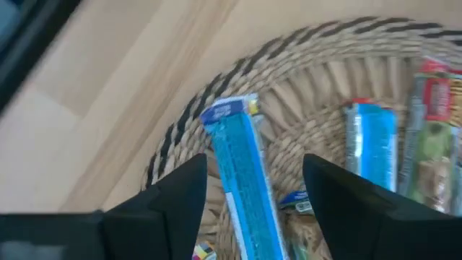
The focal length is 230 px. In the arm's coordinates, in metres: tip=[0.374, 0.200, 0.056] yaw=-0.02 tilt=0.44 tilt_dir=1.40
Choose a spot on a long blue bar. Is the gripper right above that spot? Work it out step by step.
Long blue bar: at (244, 173)
Where the gripper would land: (245, 163)
Offset right in the image ≈ -0.001 m
Offset up in the image ≈ -0.006 m
Image right, in the arm's axes = (cos(yaw), sin(yaw)) = (cos(-0.02), sin(-0.02)) = (1.000, -0.020)
Image up, in the arm's axes = (-sin(yaw), cos(yaw)) = (0.020, 1.000)
Move = offset right · image right + offset up · image up = -0.001 · (1.000, -0.020) + (-0.006) · (0.020, 1.000) = (-0.001, -0.006) m
Goal = tip + move = (0.374, 0.200) + (-0.001, -0.006) = (0.373, 0.194) m
Length of the move = √((-0.001)² + (-0.006)²) = 0.006 m
Lined up (within 0.02 m)? 0.006 < 0.02, so yes
